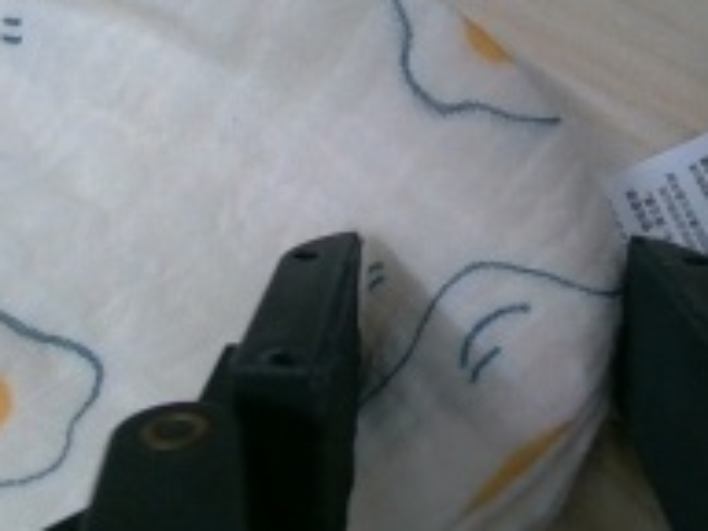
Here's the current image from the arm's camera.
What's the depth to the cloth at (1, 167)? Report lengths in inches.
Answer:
Approx. 4 inches
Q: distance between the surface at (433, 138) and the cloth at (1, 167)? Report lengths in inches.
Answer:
Approx. 2 inches
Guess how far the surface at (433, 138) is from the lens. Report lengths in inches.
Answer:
Approx. 4 inches
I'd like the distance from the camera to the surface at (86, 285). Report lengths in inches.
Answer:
Approx. 4 inches
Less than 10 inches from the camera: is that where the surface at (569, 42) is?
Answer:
Yes
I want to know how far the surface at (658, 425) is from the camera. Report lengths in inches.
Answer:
Approx. 3 inches
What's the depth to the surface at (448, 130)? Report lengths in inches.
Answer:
Approx. 4 inches
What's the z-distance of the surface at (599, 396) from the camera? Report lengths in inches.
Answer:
Approx. 3 inches
